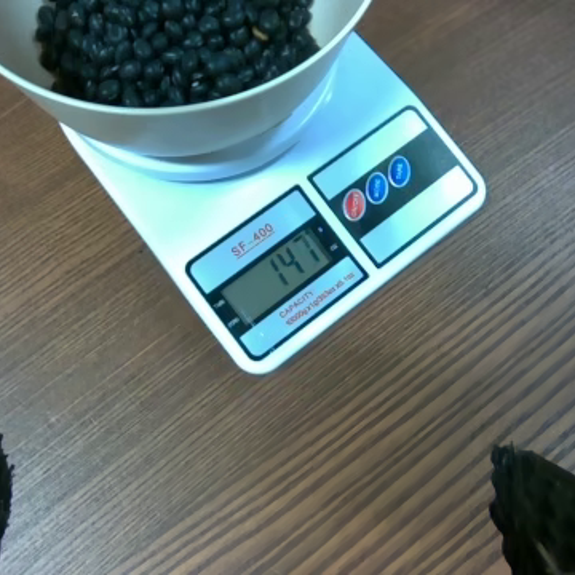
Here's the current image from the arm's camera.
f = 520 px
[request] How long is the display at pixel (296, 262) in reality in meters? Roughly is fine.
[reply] 0.05 m
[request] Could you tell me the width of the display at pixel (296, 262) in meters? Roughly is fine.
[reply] 0.02 m
